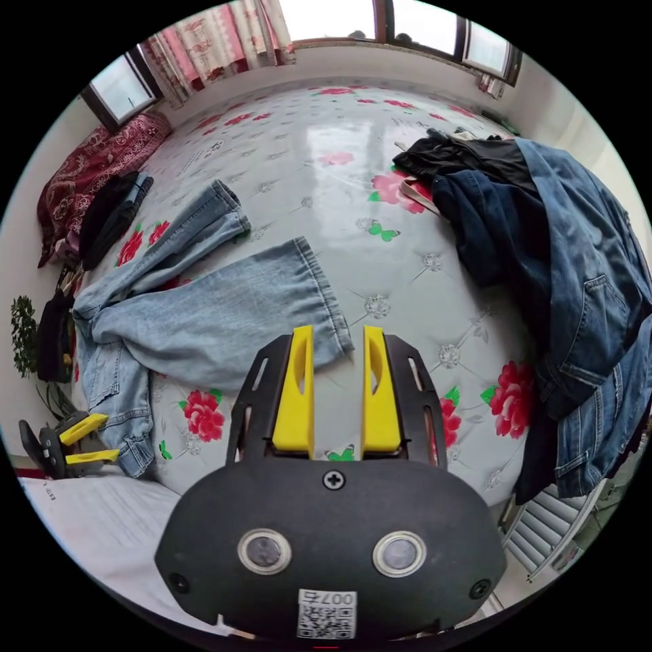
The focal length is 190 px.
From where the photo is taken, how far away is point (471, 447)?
0.225m

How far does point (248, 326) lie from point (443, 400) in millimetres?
327

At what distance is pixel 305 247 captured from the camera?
11.93 inches

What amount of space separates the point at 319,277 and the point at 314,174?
0.968 ft

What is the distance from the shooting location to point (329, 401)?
259mm

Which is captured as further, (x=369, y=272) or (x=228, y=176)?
(x=228, y=176)

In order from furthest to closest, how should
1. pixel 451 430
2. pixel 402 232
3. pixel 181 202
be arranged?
pixel 181 202 > pixel 402 232 > pixel 451 430

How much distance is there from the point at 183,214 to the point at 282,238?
23.1 centimetres

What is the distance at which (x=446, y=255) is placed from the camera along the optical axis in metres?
0.296

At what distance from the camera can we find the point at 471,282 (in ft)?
0.922

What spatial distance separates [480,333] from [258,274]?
1.289 feet

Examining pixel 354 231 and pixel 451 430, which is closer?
pixel 451 430

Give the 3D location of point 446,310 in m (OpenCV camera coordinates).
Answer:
(0.193, -0.037, 0.274)

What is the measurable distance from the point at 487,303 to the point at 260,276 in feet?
1.340

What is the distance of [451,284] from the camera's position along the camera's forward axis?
283 millimetres

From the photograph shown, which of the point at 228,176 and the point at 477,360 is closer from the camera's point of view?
the point at 477,360

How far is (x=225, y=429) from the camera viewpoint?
0.842 feet

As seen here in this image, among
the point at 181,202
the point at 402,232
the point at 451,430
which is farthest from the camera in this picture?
the point at 181,202

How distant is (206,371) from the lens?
0.885 ft

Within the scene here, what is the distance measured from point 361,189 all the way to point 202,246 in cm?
35.4

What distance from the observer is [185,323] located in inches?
11.30

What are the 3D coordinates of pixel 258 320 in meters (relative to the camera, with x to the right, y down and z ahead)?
(-0.112, -0.019, 0.295)

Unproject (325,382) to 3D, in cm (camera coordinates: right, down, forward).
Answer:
(-0.3, 7.1, 26.6)
